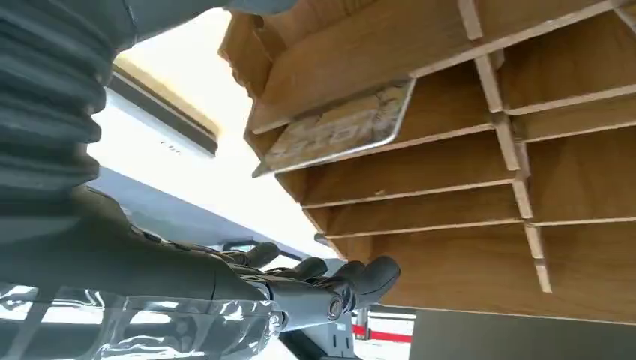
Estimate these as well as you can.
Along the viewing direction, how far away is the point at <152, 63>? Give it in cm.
roughly 23.5 cm

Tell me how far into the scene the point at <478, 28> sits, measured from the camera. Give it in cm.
roughly 9.2 cm

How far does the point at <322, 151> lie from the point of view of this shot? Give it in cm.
roughly 9.8 cm

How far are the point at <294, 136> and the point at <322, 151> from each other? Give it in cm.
roughly 2.7 cm

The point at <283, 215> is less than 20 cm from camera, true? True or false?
false

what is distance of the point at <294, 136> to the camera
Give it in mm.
roughly 122 mm

